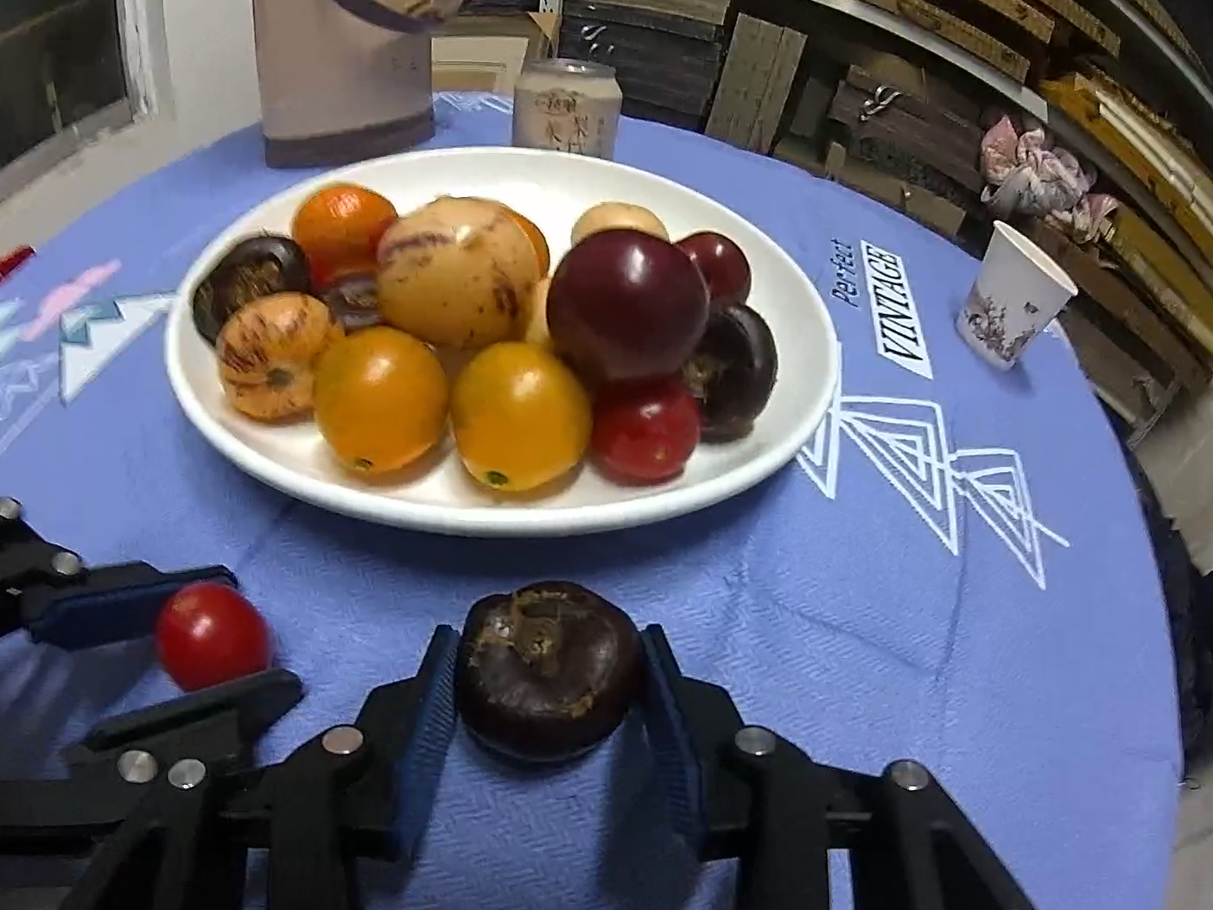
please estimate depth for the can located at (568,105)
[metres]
0.233
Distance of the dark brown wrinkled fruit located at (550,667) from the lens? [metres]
0.105
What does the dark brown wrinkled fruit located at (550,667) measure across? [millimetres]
39
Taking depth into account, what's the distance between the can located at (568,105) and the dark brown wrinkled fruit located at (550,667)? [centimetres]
28.7
